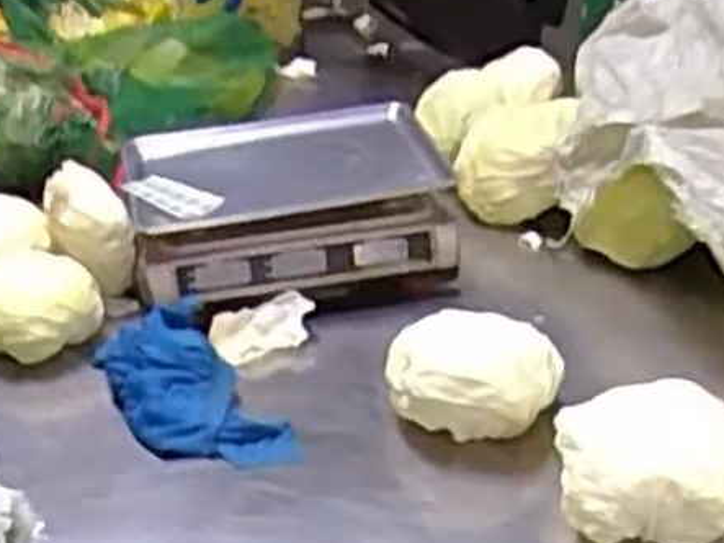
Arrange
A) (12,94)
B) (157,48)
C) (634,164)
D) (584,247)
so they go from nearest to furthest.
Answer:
(634,164)
(584,247)
(12,94)
(157,48)

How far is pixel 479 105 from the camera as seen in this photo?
1442mm

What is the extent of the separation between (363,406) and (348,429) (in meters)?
0.030

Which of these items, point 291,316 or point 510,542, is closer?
point 510,542

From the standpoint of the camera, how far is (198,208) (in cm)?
128.1

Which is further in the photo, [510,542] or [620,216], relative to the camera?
[620,216]

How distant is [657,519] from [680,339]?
0.358 m

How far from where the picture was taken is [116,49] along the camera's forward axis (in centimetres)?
176.0

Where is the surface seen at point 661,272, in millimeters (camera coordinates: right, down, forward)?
(315, 2, 1341)

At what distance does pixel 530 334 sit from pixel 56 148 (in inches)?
25.78

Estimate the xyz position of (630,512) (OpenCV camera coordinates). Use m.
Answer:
(0.202, 0.182, 0.942)

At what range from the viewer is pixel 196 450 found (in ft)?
3.561

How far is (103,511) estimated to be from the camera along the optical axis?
1.030m

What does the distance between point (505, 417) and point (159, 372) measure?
314 millimetres

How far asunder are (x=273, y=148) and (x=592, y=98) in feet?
1.155

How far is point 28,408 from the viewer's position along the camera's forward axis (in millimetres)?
1152

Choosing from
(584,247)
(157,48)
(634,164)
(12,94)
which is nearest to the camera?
(634,164)

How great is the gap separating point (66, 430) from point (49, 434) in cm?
1.5

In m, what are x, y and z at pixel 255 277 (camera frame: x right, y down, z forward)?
(-0.107, 0.006, 1.250)

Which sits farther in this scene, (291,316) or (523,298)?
(523,298)

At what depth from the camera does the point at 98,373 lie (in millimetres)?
1170

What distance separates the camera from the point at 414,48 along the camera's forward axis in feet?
6.212

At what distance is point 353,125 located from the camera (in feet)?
4.584
